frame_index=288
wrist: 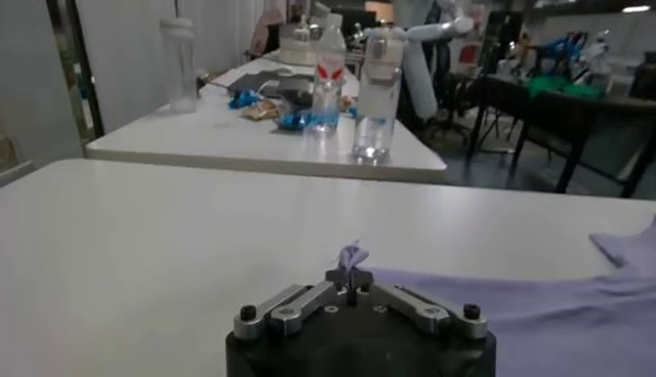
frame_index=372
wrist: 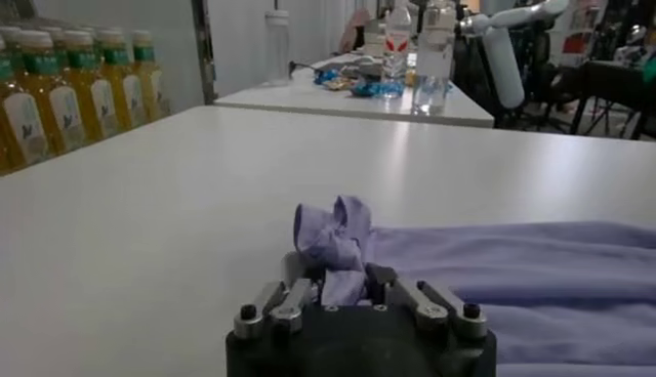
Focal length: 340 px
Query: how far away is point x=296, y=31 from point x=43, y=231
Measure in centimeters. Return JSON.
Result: {"answer_cm": 360.9}
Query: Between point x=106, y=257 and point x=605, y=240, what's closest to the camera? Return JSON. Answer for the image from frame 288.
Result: {"answer": "point x=106, y=257"}
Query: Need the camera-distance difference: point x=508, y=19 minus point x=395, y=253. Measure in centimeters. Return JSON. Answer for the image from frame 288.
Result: {"answer_cm": 527.8}
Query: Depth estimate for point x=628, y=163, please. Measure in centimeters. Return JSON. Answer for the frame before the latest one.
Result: {"answer_cm": 213.2}
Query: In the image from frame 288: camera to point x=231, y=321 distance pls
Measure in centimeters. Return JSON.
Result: {"answer_cm": 24.3}
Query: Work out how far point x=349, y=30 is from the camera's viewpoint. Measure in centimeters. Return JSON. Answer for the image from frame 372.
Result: {"answer_cm": 473.9}
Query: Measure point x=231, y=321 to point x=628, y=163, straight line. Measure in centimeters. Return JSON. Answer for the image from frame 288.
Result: {"answer_cm": 275.5}
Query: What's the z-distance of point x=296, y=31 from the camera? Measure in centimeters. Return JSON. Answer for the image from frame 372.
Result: {"answer_cm": 345.4}
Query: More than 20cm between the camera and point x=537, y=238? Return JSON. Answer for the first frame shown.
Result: {"answer": true}
